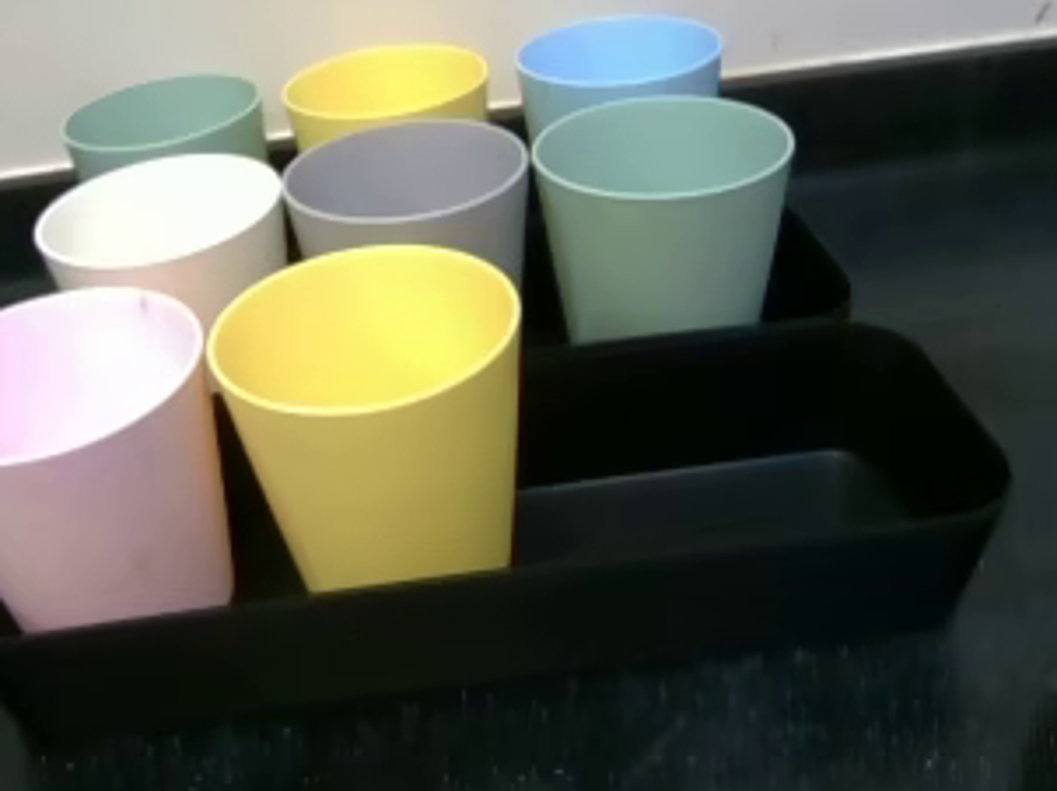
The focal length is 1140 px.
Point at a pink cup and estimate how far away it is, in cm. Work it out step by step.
Location: (47, 407)
Opposite edges: (33, 300), (79, 626)
Apparent span = sqrt((79 - 33)**2 + (626 - 300)**2) = 329 px
Physical span ~ 8.2 cm
Distance from the camera = focal length * physical span / apparent span = 1140 * 8.2 / 329 = 28.4 cm
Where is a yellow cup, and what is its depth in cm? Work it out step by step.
Location: (365, 341)
Opposite edges: (353, 249), (396, 578)
Apparent span = sqrt((396 - 353)**2 + (578 - 249)**2) = 332 px
Physical span ~ 8.6 cm
Distance from the camera = focal length * physical span / apparent span = 1140 * 8.6 / 332 = 29.5 cm
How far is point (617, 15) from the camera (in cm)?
46.6
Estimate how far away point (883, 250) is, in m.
0.44
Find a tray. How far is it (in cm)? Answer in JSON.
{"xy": [764, 470], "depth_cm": 33.3}
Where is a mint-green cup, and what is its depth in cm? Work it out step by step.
Location: (663, 250)
Opposite edges: (548, 227), (781, 201)
Apparent span = sqrt((781 - 548)**2 + (227 - 201)**2) = 234 px
Physical span ~ 6.6 cm
Distance from the camera = focal length * physical span / apparent span = 1140 * 6.6 / 234 = 32.2 cm
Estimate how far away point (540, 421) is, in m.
0.33
